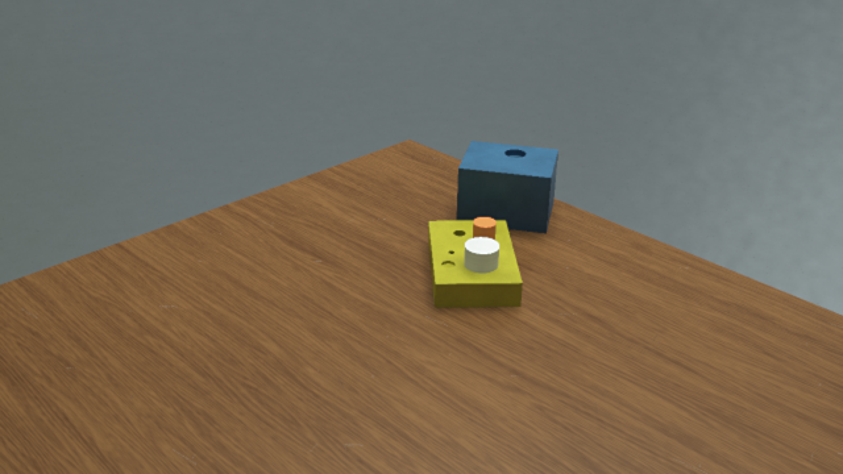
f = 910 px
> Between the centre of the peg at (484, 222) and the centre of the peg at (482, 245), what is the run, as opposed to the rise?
1.8 in
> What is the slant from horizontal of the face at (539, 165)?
0°
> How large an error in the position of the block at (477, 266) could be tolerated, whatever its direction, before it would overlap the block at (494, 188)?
1.2 in
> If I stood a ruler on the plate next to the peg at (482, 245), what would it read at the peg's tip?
0.8 in
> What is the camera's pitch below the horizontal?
28°
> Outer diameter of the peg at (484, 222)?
0.9 in
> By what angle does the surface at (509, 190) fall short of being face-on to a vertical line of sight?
90°
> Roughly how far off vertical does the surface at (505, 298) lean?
0°
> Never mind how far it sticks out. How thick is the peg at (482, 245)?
1.3 in
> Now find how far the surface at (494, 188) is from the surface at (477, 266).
5.7 in
